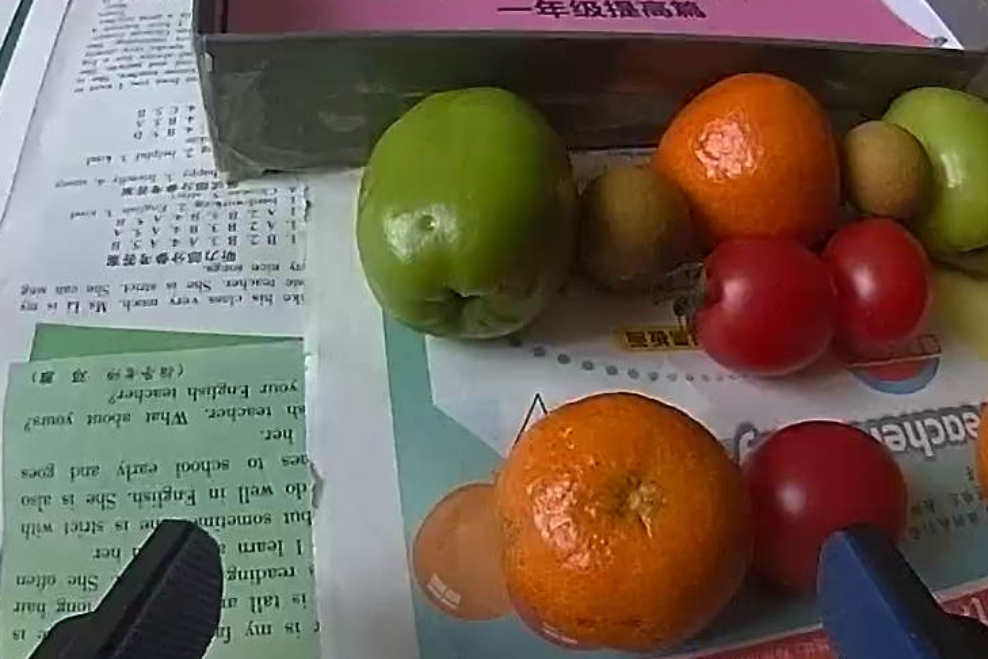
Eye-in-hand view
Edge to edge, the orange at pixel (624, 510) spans 3.8 cm.
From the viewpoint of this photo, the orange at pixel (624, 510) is 11.8 cm away.
